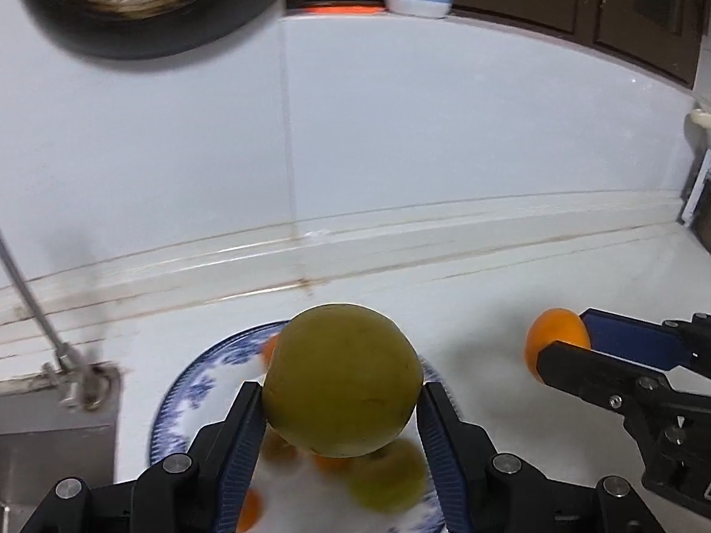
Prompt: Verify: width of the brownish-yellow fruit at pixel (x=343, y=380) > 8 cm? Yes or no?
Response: No.

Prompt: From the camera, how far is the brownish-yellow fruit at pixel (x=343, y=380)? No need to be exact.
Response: 10 cm.

